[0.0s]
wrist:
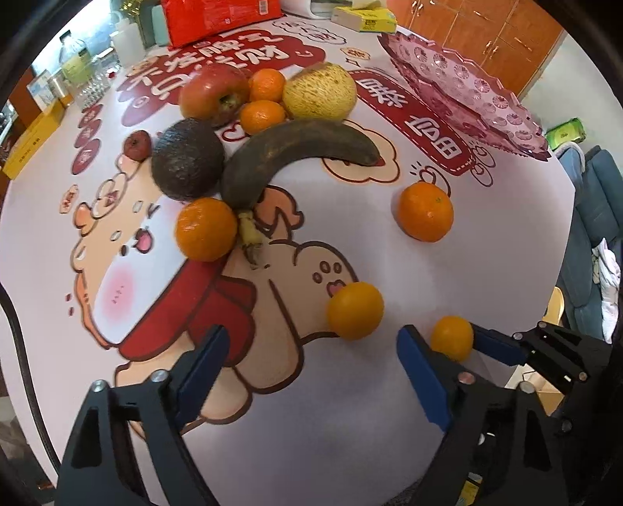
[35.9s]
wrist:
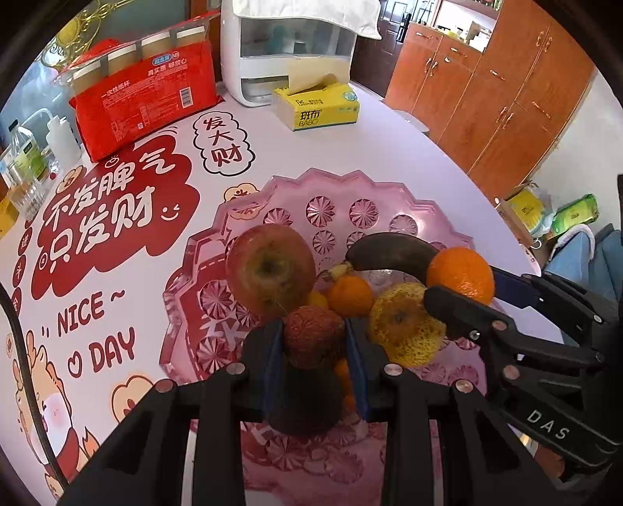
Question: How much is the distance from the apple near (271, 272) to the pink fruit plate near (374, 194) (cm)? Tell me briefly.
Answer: Roughly 13.4 centimetres in a straight line.

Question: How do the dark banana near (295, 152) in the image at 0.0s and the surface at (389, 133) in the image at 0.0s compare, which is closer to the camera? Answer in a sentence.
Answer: The dark banana near (295, 152) in the image at 0.0s is nearer.

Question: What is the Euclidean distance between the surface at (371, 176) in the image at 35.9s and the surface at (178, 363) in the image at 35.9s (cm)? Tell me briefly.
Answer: Roughly 32.0 centimetres.

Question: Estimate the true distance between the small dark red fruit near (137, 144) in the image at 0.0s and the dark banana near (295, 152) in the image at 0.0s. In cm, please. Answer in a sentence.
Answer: I get 15.0 centimetres.

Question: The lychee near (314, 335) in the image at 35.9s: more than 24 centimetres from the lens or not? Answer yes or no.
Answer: No.

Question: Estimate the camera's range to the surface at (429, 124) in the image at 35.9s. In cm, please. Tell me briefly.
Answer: 147.4 centimetres.

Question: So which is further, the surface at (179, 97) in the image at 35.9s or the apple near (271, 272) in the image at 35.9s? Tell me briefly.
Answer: Looks like the surface at (179, 97) in the image at 35.9s.

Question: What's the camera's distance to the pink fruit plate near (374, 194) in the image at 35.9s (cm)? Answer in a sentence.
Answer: Its depth is about 21.9 centimetres.

